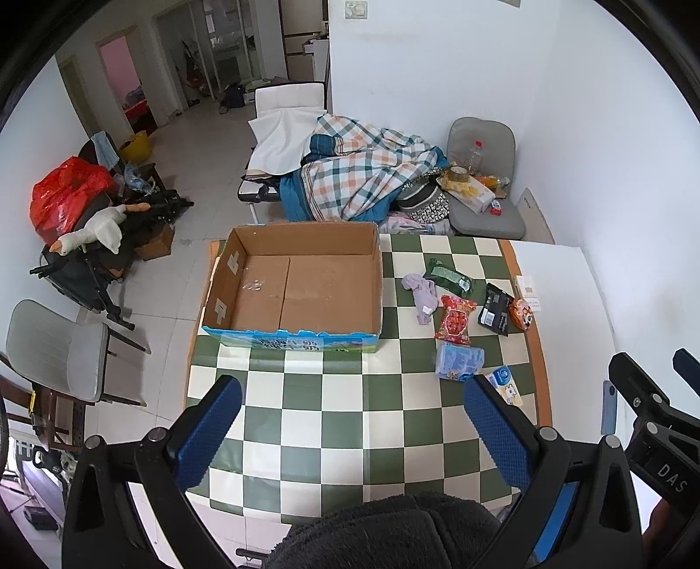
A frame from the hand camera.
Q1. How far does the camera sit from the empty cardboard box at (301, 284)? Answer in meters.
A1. Approx. 0.615 m.

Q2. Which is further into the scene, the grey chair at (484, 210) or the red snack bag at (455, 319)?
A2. The grey chair.

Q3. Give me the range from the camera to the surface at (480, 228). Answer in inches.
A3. Approx. 43.3 in.

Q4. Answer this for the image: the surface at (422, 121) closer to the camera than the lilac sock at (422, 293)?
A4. No.

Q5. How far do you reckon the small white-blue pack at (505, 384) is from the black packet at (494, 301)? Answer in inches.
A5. Approx. 8.3 in.

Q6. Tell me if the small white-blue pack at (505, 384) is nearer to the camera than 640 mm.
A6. Yes.

